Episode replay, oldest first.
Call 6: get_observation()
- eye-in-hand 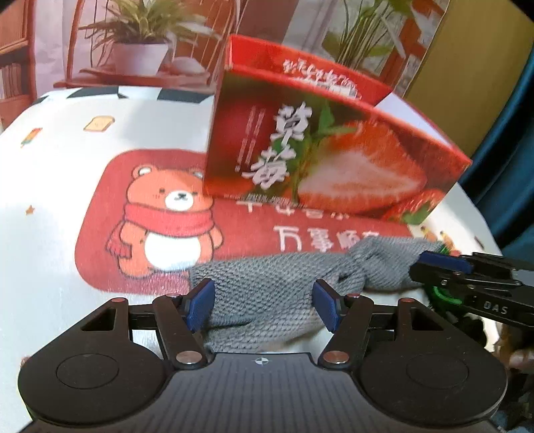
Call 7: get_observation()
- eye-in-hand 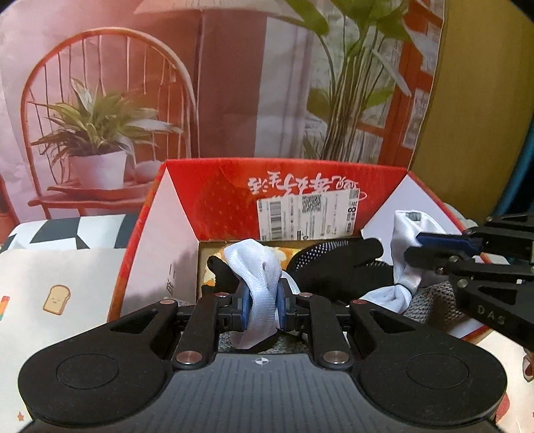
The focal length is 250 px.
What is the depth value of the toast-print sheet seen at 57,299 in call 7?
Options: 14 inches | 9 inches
9 inches
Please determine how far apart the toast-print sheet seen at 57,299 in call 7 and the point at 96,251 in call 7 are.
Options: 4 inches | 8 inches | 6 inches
4 inches
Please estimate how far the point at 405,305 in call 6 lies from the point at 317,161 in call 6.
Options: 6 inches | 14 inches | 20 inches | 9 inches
6 inches
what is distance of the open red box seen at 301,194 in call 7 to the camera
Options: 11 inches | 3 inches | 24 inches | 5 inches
11 inches
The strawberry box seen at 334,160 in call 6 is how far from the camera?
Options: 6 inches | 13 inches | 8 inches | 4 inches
8 inches
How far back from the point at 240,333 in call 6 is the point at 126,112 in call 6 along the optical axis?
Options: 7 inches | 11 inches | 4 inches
7 inches
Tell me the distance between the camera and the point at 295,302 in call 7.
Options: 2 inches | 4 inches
4 inches
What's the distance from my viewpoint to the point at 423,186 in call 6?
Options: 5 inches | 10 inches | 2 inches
10 inches
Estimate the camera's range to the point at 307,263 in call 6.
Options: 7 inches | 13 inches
7 inches
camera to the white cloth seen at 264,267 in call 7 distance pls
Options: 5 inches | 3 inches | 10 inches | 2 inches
5 inches
